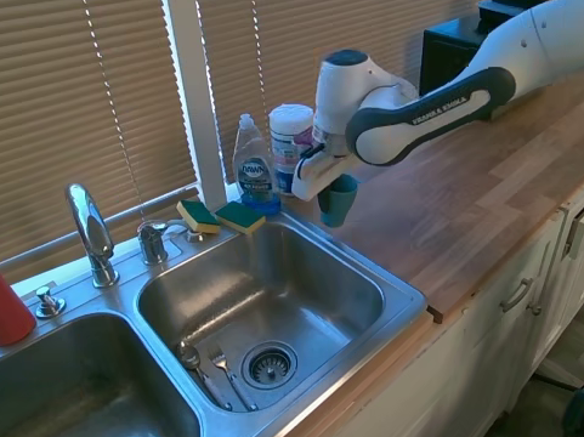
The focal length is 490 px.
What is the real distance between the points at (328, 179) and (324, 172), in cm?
2.8
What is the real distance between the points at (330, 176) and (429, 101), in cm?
28.9
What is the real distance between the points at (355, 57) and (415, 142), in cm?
18.1
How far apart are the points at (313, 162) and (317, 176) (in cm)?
3.5
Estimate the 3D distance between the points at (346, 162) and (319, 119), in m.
0.133
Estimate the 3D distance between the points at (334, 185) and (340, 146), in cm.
13.2
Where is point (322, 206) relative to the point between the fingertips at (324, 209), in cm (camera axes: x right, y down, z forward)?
-0.5, -0.6, -1.3
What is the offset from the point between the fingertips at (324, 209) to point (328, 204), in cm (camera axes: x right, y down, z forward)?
0.8, -1.2, -2.5
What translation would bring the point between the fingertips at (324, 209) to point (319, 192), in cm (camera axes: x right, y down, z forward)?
-0.9, -3.8, -4.1
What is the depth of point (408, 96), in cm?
80.2
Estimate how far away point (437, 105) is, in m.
0.698
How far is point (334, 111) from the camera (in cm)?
82.3
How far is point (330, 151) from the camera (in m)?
0.875
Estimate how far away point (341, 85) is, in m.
0.795
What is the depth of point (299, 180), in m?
0.871
